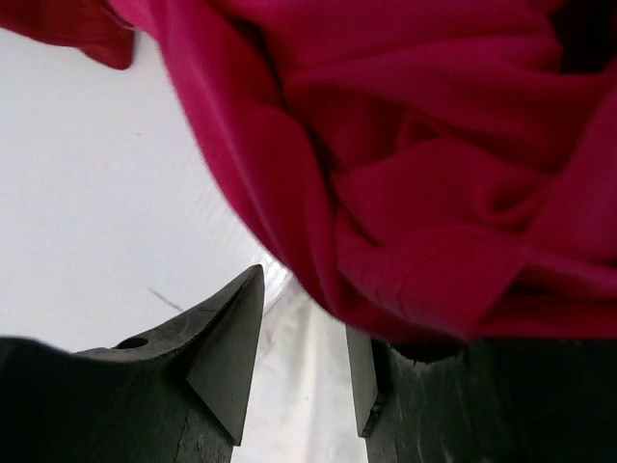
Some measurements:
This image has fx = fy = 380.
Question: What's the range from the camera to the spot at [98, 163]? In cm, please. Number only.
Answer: 17.8

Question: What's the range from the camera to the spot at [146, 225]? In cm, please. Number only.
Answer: 18.7

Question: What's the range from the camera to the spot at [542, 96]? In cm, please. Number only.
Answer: 6.2

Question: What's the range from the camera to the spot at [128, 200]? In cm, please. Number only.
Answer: 18.3

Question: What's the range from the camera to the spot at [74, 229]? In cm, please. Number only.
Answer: 20.3

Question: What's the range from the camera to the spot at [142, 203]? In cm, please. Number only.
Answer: 18.1

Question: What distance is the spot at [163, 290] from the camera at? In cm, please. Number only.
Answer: 20.5

